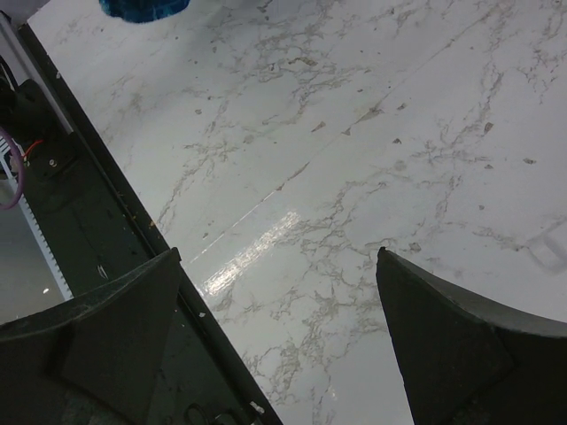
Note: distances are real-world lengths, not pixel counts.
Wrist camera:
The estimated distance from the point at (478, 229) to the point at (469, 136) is 109 mm.
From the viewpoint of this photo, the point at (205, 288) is 419 mm away.
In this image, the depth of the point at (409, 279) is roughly 113 mm.
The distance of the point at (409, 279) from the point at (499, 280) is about 300 mm.
